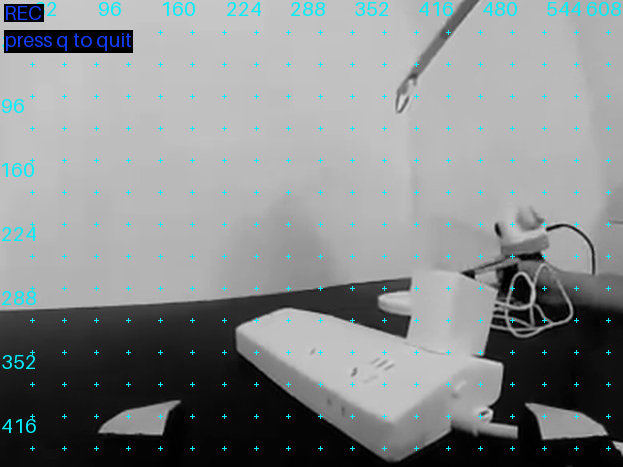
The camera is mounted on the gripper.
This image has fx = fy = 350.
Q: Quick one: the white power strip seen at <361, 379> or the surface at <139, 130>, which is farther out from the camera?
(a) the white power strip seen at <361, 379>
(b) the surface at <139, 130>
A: b
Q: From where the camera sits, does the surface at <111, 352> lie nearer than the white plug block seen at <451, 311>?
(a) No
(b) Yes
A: a
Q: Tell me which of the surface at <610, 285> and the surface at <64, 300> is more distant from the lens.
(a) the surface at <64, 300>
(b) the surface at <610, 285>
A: a
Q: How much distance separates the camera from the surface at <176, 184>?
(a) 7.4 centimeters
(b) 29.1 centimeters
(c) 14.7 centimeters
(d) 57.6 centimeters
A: d
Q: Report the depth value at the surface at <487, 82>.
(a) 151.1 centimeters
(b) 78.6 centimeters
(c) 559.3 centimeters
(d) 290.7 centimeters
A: b
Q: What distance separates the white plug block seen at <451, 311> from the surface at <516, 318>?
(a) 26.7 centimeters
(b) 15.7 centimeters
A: a
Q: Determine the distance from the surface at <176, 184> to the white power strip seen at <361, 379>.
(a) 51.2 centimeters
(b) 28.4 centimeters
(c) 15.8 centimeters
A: a
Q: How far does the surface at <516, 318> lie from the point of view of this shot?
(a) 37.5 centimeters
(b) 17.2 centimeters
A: a
